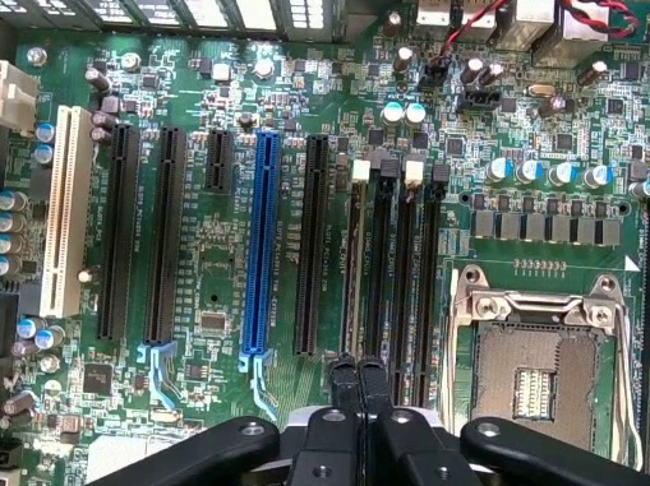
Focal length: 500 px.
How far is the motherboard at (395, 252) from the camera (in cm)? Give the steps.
Physical size ≈ 26.9 cm
Opposite edges: (12, 271), (648, 241)
Size in pixels = √((648 − 12)² + (271 − 241)²) = 637 px
Depth = focal length × physical size ÷ size in pixels = 500 × 26.9 ÷ 637 = 21.1 cm
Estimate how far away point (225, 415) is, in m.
0.21
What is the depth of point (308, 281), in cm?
20.5
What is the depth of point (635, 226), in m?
0.21
